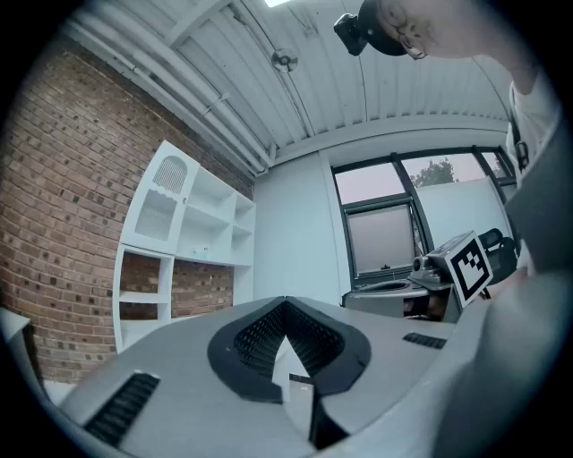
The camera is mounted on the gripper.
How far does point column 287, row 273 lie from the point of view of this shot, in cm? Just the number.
133.5

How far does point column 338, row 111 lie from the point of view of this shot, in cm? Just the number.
128.2

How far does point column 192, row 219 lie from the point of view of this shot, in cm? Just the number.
93.6

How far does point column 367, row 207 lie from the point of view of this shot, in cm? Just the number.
141.1

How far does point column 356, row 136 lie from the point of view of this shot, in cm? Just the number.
134.9

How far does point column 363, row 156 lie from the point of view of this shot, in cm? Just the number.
156.4

